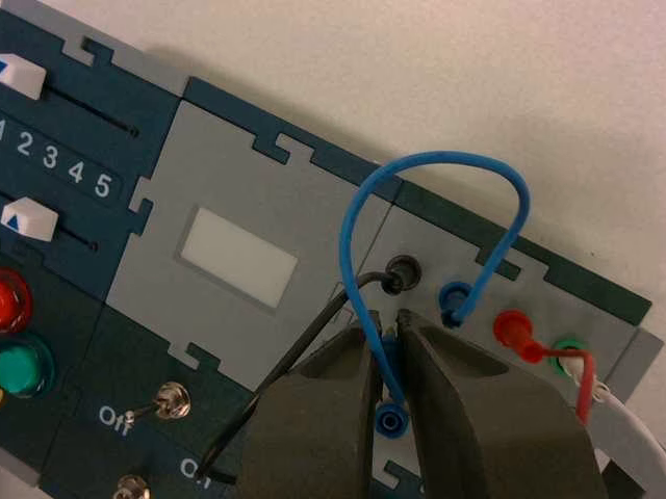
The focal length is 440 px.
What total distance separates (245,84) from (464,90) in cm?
9.2

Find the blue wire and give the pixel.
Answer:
(434,160)

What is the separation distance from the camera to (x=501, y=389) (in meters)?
0.08

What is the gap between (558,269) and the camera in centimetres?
15.2

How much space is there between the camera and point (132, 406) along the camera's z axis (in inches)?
8.19

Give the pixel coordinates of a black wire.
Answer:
(307, 336)

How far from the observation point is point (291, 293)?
18.1 centimetres

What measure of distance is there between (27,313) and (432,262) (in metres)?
0.19

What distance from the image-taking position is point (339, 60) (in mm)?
181

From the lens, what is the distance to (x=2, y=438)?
0.758 ft

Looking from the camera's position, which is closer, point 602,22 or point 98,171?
point 602,22

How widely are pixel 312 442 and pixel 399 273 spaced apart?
0.10 m

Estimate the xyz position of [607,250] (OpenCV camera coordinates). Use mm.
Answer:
(102, 0, 158)

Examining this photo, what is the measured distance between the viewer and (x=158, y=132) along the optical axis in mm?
190

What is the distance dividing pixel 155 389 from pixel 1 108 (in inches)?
5.76

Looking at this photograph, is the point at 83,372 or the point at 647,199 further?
the point at 83,372

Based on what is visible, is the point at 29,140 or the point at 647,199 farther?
the point at 29,140

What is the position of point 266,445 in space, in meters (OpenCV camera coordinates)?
(-0.010, 0.031, 0.071)

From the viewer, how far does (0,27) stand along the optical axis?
206mm
